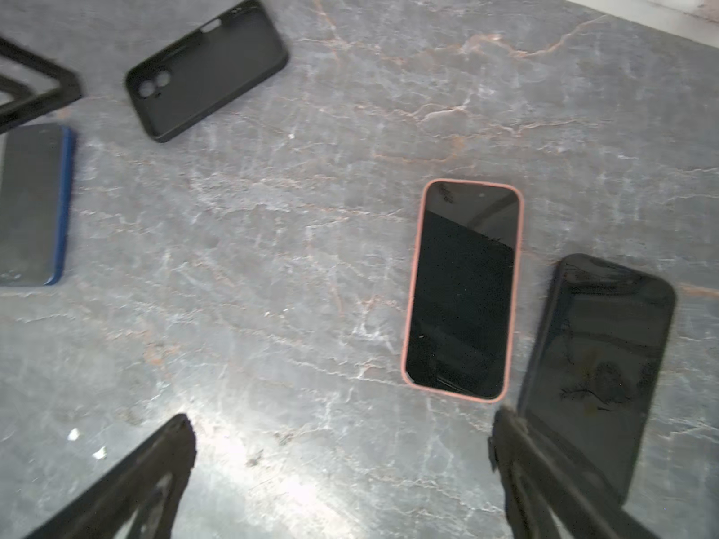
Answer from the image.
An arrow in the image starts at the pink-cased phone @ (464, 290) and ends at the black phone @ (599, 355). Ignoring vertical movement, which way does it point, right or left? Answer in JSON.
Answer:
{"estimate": "right"}
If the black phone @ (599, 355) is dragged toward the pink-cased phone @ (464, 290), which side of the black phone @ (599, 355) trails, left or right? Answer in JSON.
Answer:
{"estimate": "right"}
